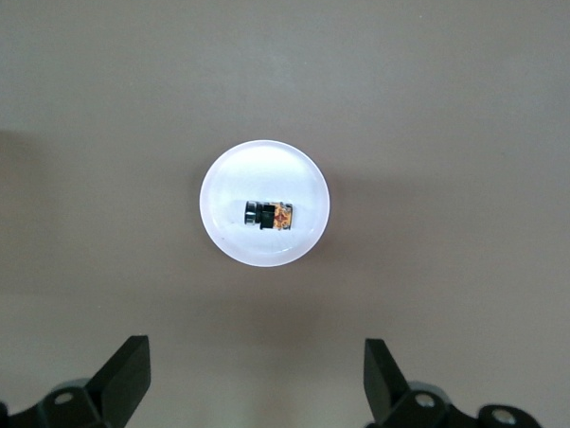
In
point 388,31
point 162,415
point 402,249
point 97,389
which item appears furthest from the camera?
point 162,415

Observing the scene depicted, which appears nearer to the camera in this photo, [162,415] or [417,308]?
[417,308]

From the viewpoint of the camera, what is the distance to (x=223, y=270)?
0.567 meters

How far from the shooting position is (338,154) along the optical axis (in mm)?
522

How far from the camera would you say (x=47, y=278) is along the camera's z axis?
22.68 inches

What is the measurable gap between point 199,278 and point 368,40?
42.2 cm

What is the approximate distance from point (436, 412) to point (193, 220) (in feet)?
1.594

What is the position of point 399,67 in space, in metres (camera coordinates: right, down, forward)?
(0.154, -0.198, 0.493)

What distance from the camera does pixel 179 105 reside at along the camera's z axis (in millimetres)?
510

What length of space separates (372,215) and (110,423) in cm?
46.9

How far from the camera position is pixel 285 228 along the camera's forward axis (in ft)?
1.729

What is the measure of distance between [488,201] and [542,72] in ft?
0.607

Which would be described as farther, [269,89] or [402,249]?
[402,249]

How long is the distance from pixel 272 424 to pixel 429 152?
0.520 metres

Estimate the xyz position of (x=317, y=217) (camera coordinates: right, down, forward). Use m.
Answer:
(0.047, 0.005, 0.533)

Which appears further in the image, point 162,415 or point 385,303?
point 162,415

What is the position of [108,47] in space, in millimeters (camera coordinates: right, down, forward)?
(-240, -226, 493)

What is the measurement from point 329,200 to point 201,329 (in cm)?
29.5

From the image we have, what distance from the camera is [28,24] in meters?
0.488

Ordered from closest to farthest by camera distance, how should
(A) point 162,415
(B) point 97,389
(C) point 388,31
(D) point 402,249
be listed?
(B) point 97,389
(C) point 388,31
(D) point 402,249
(A) point 162,415

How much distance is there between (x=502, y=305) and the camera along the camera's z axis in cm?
57.3

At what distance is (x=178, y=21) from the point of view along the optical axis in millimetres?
484

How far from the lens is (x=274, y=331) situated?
0.590 meters
